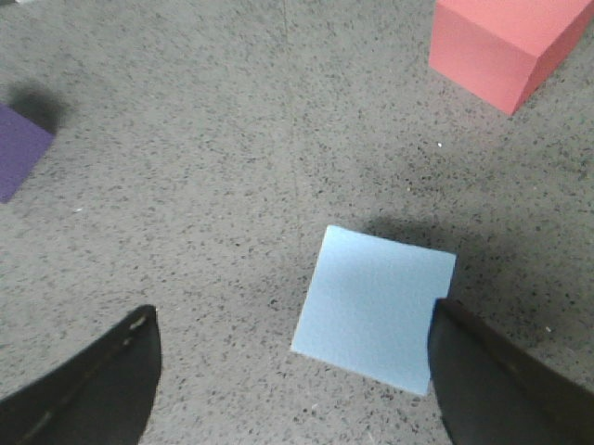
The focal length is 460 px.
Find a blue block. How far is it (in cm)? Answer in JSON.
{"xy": [376, 286], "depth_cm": 20.5}
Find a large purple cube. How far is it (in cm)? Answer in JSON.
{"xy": [25, 141], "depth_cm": 32.4}
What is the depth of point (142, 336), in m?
0.101
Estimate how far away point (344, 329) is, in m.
0.202
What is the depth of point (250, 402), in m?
0.259
